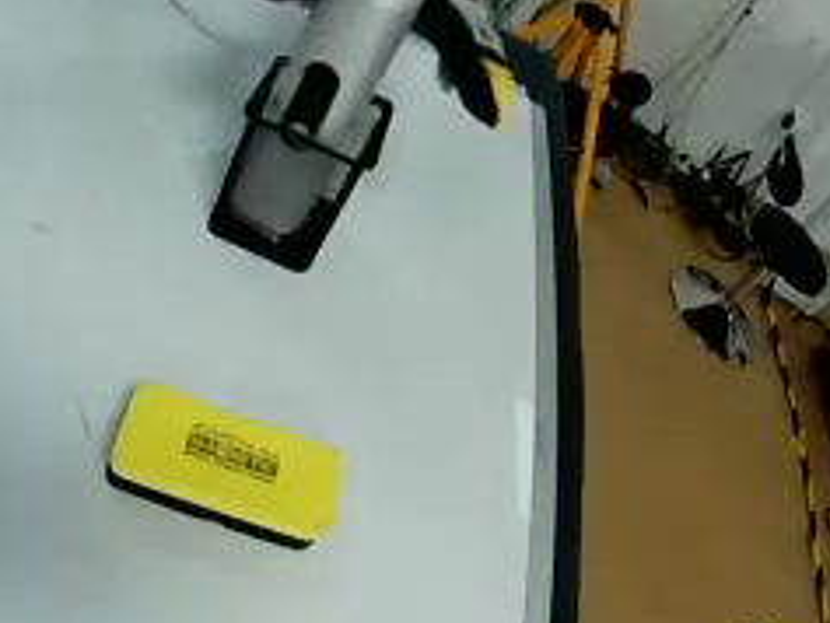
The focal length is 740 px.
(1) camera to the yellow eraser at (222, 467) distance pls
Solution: 34.0 cm
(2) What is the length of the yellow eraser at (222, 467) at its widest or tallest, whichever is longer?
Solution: 10.8 cm
